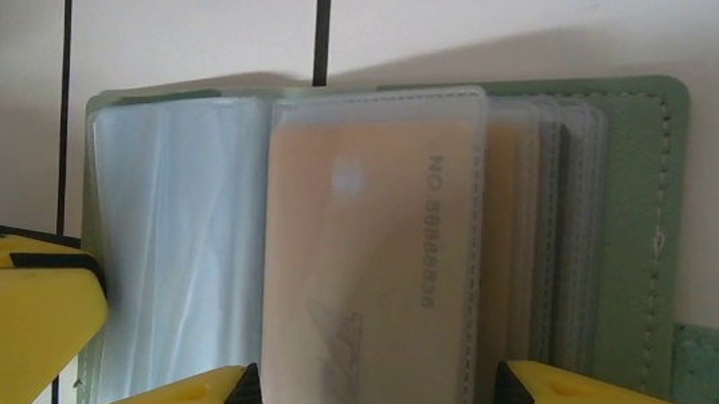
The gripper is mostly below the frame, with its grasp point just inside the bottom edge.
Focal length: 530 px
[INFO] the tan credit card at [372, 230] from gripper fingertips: 3.6 centimeters
